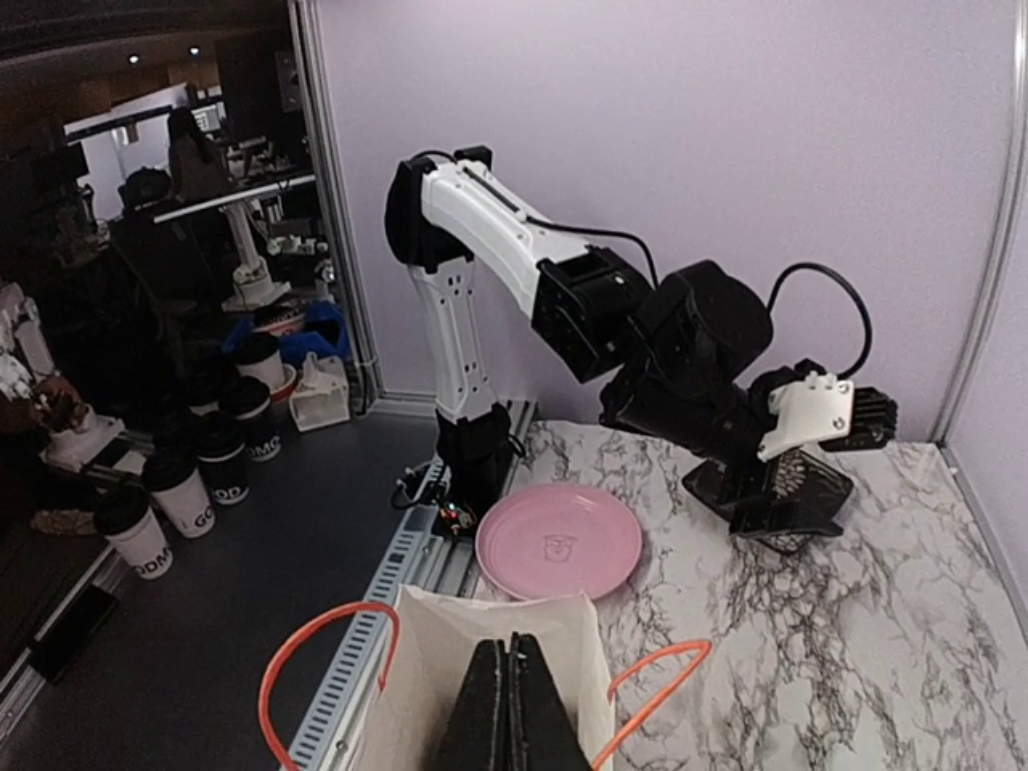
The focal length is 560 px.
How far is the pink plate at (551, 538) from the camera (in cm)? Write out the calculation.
Actual size ~ 20.0 cm
Edge pixels: (476, 541), (641, 541)
Size in the image = 641 - 476 = 165 px
Distance from the camera = focal length * actual size / size in the image = 560 * 20.0 / 165 = 67.9 cm
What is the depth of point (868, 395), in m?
0.294
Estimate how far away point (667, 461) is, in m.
0.780
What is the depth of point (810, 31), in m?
0.532
